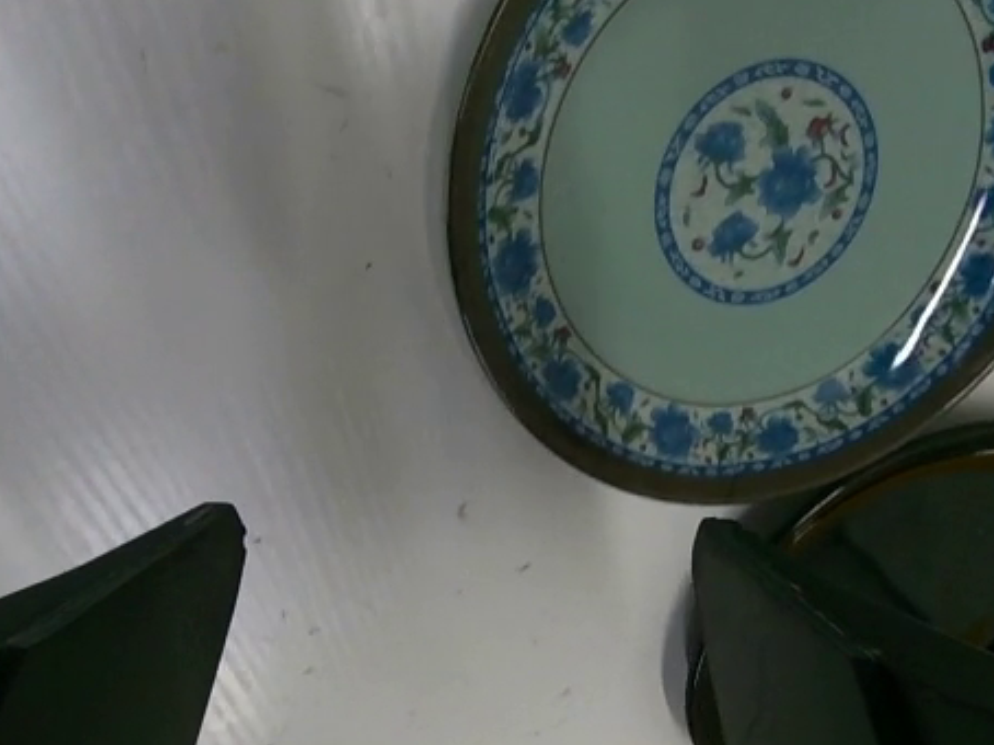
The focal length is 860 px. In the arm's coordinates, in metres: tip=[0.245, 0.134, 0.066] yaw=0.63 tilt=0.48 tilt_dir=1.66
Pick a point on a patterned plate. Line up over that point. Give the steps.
Patterned plate: at (782, 152)
Where the gripper would land: (409, 397)
Offset right in the image: about 0.083 m
Offset up in the image: about 0.052 m
Image right, in the arm's axes = (cos(yaw), sin(yaw)) = (cos(0.63), sin(0.63)) = (0.808, 0.589)
Image up, in the arm's axes = (-sin(yaw), cos(yaw)) = (-0.589, 0.808)
Move = offset right * image right + offset up * image up = 0.083 * (0.808, 0.589) + 0.052 * (-0.589, 0.808) = (0.036, 0.091) m
Goal = tip + move = (0.245, 0.134) + (0.036, 0.091) = (0.281, 0.225) m
Length of the move = sqrt(0.036^2 + 0.091^2) = 0.098 m
Lined up before the move (within 0.02 m)? 0.098 >= 0.02, so no
